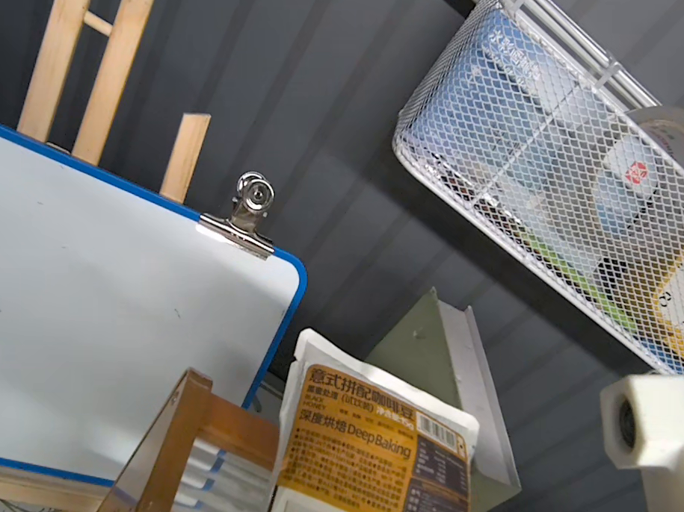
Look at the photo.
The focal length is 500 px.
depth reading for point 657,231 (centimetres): 38.3
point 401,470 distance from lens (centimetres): 19.8
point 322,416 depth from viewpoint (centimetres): 19.8
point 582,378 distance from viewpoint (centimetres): 56.8
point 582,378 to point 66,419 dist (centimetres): 51.6
